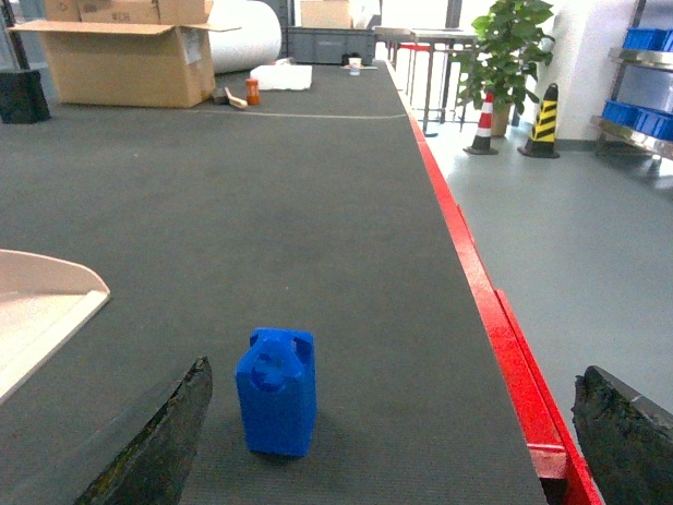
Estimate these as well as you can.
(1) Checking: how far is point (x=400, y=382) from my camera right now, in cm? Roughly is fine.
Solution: Approx. 38 cm
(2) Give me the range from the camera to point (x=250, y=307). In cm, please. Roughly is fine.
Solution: Approx. 49 cm
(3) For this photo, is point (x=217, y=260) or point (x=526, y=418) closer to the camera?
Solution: Point (x=526, y=418)
